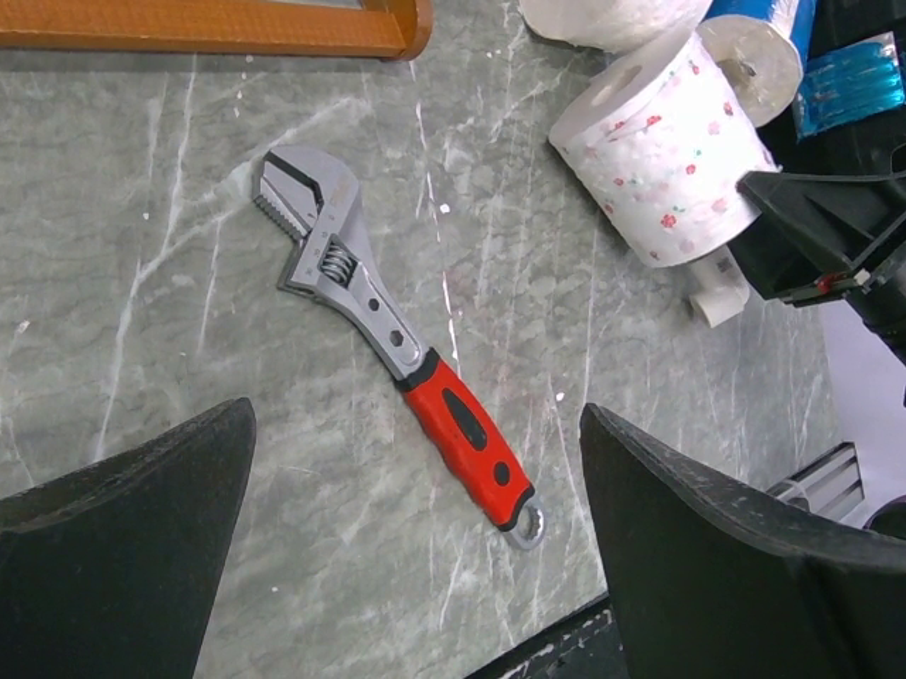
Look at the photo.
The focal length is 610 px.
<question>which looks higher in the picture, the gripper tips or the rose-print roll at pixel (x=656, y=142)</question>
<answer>The rose-print roll at pixel (x=656, y=142).</answer>
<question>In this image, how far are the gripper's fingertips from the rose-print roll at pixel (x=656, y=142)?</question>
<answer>290 mm.</answer>
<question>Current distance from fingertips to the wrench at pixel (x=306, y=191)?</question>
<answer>166 mm.</answer>
